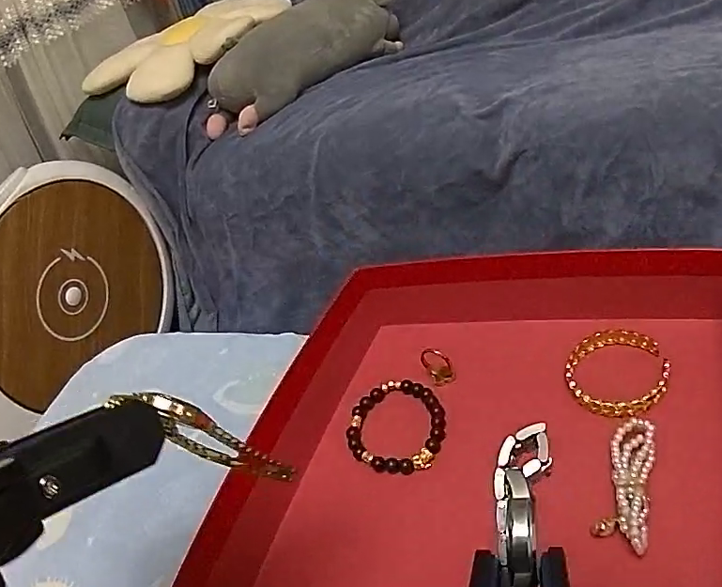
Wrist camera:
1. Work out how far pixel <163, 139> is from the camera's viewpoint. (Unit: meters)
Approximately 1.159 meters.
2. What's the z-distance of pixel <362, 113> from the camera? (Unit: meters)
About 0.904 meters.
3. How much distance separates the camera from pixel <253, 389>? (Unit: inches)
Around 16.0 inches.
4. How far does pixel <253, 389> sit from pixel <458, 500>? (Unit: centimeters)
19.2 centimeters
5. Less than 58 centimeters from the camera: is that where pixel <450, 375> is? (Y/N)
Y
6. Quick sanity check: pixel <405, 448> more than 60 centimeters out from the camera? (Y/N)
N
